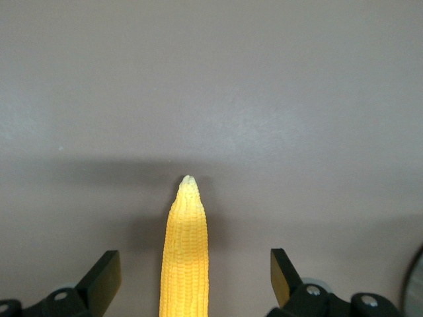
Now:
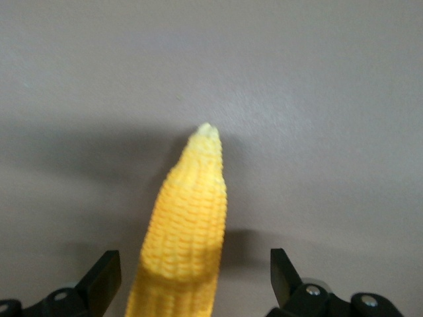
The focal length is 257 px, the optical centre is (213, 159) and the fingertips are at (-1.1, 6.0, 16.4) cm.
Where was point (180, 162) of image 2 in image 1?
[175, 199]
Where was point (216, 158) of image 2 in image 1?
[195, 194]
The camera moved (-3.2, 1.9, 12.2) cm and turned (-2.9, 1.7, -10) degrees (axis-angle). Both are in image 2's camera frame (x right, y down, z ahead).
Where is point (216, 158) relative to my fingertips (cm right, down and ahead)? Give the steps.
In image 1: (195, 194)
Lens distortion: small
Without the rotation = (195, 194) rotated by (2.9, -1.7, 10) degrees = (183, 177)
Parallax in x = 183 − 216 = -33 px
Pixels from centre = 183 − 213 = -30 px
Depth = (focal length × move right − pixels from centre × move ahead) / parallax = (257 × (-3.2) − (-30) × 12.2) / (-33) = (-822.4 − (-366)) / (-33) = -456.4 / (-33) = 13.8 cm
Right of the camera = (x − centre x) × depth / focal length = (216 − 213) × 13.8 / 257 = 0.2 cm
Down from the camera = (y − centre y) × depth / focal length = (158 − 159) × 13.8 / 257 = -0.1 cm
Offset = (right, down, depth) − fingertips = (0.2, -0.1, 13.8) − (-1.1, 6.0, 16.4) = (1.3, -6.1, -2.6) cm
Between the fingers? no
